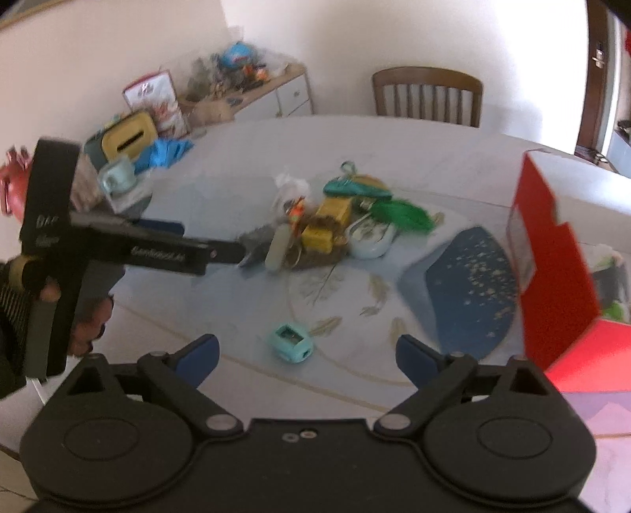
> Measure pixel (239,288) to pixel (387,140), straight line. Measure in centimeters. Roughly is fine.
39 centimeters or so.
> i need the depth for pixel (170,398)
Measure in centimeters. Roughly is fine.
Around 6 centimeters.
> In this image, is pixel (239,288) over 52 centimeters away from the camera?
no
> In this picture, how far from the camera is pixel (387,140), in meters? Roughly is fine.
0.50 meters, roughly.
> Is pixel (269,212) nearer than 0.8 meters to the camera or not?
yes
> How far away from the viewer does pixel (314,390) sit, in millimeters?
223 millimeters, roughly.
